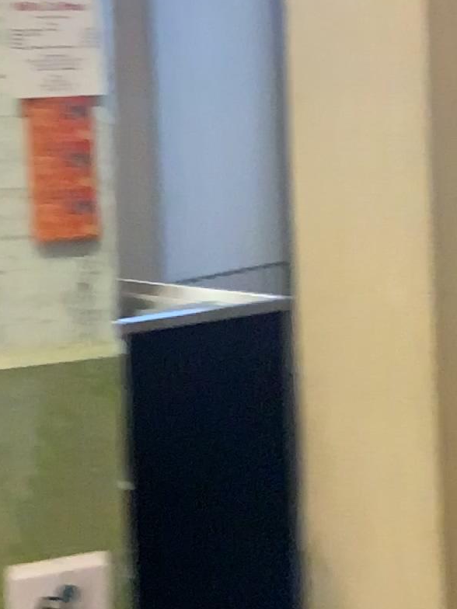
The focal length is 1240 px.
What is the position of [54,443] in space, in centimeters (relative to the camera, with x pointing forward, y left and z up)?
(201, 27, -22)

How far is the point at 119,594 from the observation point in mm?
2063

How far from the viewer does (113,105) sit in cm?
410

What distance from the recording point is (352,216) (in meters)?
2.41

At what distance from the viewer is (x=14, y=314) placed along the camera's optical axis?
6.45 feet

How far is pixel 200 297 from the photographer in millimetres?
3339

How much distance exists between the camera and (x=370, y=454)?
2.46m

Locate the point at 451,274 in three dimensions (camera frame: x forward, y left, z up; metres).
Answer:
(2.17, -0.39, 0.05)

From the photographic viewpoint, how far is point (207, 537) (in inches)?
123

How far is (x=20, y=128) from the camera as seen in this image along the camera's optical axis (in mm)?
1928

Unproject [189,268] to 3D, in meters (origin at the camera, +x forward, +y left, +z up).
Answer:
(4.04, 0.13, 0.12)

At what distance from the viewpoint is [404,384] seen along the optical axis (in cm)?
232
